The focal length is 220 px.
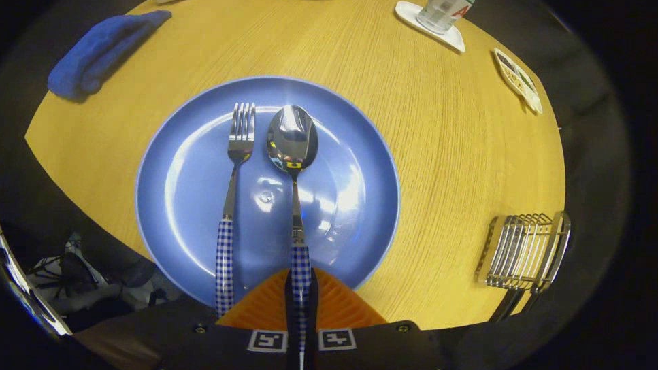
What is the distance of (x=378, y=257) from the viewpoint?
15.5 centimetres

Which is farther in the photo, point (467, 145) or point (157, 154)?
point (467, 145)

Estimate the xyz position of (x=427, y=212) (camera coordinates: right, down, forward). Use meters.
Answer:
(0.096, 0.031, 0.195)

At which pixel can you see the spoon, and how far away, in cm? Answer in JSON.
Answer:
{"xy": [292, 141], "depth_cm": 15.4}

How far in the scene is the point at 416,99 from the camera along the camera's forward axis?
213mm

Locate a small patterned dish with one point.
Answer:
[518,79]

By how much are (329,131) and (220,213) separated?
0.115 metres

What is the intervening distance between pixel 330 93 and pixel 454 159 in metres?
0.156

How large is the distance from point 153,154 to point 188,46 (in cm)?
17.9

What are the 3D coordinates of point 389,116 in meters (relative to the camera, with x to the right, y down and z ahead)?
(0.061, -0.076, 0.201)

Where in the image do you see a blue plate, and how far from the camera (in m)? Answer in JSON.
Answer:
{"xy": [182, 176], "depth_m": 0.146}

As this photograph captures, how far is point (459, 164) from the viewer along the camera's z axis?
0.212m

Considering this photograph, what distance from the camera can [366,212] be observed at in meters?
0.171

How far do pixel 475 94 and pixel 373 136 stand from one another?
234 millimetres

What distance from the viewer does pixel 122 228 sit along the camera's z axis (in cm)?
13.2

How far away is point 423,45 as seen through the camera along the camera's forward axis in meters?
0.239

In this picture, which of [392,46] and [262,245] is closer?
[262,245]

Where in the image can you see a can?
(448, 1)

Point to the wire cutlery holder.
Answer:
(522, 250)

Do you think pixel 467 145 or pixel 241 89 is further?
pixel 467 145

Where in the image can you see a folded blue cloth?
[97, 53]

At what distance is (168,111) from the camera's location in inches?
6.21

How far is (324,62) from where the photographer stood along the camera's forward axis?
0.652 ft
